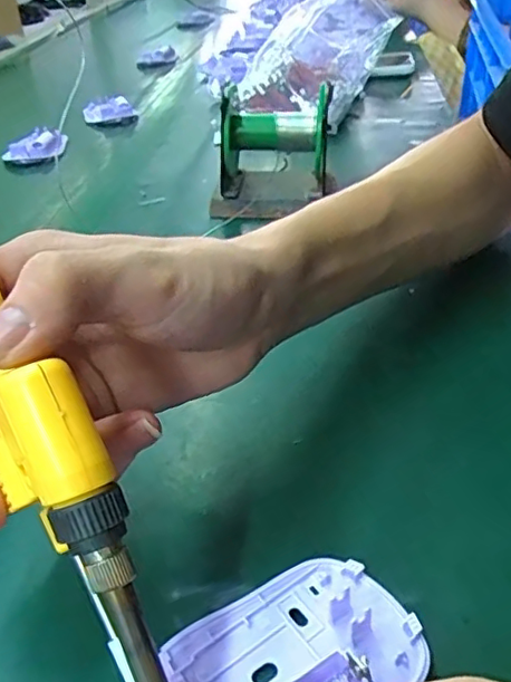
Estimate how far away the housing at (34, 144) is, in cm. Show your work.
Endpoints: (1, 155), (67, 143)
Actual span ≈ 7.0 cm
Span in the image = √((67 - 1)² + (155 - 143)²) = 67 px
Focal length ≈ 650 px
Depth = focal length · actual span / span in the image = 650 · 7.0 / 67 = 67.9 cm
